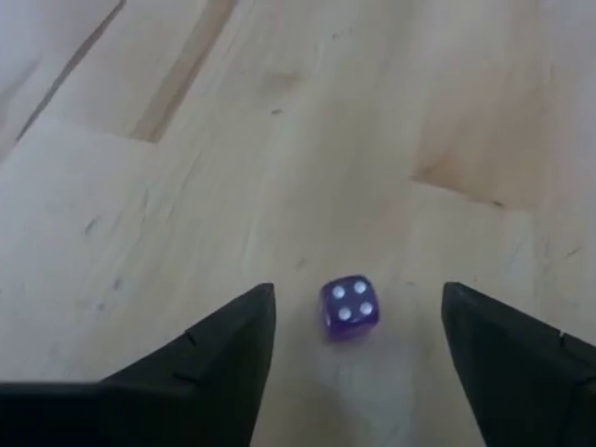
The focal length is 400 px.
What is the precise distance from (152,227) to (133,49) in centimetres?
7.9

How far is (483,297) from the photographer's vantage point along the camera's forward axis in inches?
3.65

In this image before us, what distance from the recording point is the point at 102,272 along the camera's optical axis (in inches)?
4.71

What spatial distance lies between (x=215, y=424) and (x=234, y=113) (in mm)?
110

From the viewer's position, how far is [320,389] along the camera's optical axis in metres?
0.106

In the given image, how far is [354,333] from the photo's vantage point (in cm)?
11.0

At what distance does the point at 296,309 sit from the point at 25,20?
0.157 metres

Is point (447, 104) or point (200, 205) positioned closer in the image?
point (200, 205)

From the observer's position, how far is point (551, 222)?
13.1cm

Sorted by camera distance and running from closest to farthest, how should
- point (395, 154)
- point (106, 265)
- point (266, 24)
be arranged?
point (106, 265) → point (395, 154) → point (266, 24)

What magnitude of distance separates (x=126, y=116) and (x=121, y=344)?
0.261 feet

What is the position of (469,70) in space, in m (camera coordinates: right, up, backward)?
(0.071, 0.064, -0.162)

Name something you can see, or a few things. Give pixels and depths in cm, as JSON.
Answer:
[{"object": "small purple die", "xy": [349, 306], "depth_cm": 10.7}]

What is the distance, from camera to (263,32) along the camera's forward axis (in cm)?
16.7

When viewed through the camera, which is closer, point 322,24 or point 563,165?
point 563,165

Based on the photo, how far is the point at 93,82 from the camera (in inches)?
5.97

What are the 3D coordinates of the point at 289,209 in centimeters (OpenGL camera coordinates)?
(-0.2, 0.5, -13.0)

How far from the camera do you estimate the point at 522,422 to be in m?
0.069
